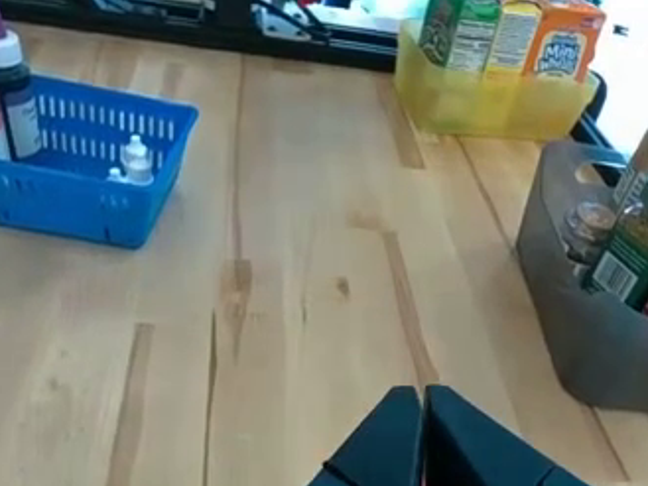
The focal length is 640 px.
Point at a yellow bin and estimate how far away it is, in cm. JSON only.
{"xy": [457, 101], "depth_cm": 61.0}
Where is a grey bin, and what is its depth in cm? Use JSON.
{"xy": [609, 345], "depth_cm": 36.4}
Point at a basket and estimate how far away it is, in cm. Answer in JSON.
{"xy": [50, 195], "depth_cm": 38.5}
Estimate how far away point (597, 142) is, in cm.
65.3
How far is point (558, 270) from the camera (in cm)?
42.0
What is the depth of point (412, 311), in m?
0.430
